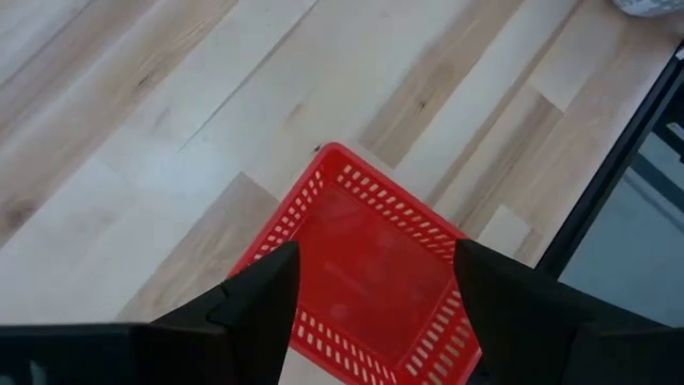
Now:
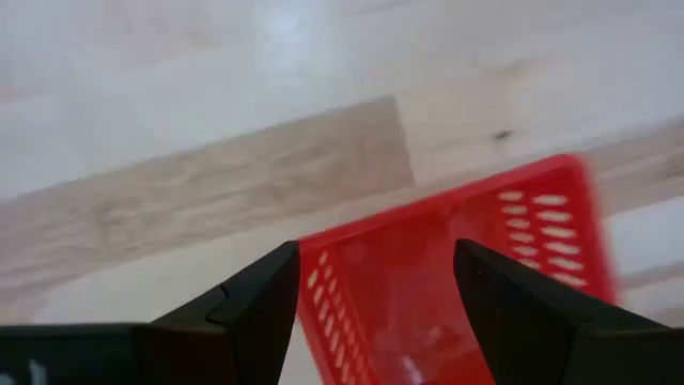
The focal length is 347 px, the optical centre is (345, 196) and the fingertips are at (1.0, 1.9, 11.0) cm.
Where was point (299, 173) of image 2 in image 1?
[218, 251]
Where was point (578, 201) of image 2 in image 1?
[354, 163]
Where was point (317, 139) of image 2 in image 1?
[215, 225]
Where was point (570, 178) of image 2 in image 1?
[340, 153]
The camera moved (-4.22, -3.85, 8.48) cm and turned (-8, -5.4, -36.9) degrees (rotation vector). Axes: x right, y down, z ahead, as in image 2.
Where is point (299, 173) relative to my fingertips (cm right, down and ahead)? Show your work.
Same point in image 1: (218, 251)
Lens distortion: small
Without the rotation = (218, 251) rotated by (8, 5.4, 36.9) degrees = (259, 130)
Disparity in y = 130 - 173 = -43 px
Pixels from centre = 130 - 196 = -66 px
Depth = (focal length * move down - pixels from centre * move ahead) / disparity = (347 * (-3.85) - (-66) * 8.48) / (-43) = (-1335.95 - (-559.68)) / (-43) = -776.27 / (-43) = 18.1 cm
Right of the camera = (x - centre x) * depth / focal length = (299 - 345) * 18.1 / 347 = -2.4 cm
Down from the camera = (y - centre y) * depth / focal length = (173 - 196) * 18.1 / 347 = -1.2 cm
From the fingertips = (right, down, depth) - fingertips = (-2.4, -1.2, 18.1) - (1.0, 1.9, 11.0) = (-3.4, -3.1, 7.1) cm
Would closing now pinch that exact spot? no
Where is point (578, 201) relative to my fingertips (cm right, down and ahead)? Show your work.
Same point in image 1: (354, 163)
Lens distortion: small
Without the rotation = (354, 163) rotated by (8, 5.4, 36.9) degrees = (419, 139)
Disparity in x = 419 - 578 = -159 px
Pixels from centre = 419 - 345 = 74 px
Depth = (focal length * move right - pixels from centre * move ahead) / disparity = (347 * (-4.22) - 74 * 8.48) / (-159) = (-1464.34 - 627.52) / (-159) = -2091.86 / (-159) = 13.2 cm
Right of the camera = (x - centre x) * depth / focal length = (578 - 345) * 13.2 / 347 = 8.9 cm
Down from the camera = (y - centre y) * depth / focal length = (201 - 196) * 13.2 / 347 = 0.2 cm
From the fingertips = (right, down, depth) - fingertips = (8.9, 0.2, 13.2) - (1.0, 1.9, 11.0) = (7.9, -1.7, 2.2) cm
Would closing now pinch that exact spot? no
